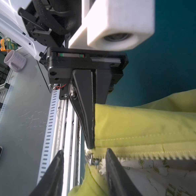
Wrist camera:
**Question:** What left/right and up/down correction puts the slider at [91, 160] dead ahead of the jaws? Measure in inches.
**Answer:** right 0.4 inches, down 0.6 inches

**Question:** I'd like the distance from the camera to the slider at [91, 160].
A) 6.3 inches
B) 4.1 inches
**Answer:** B)

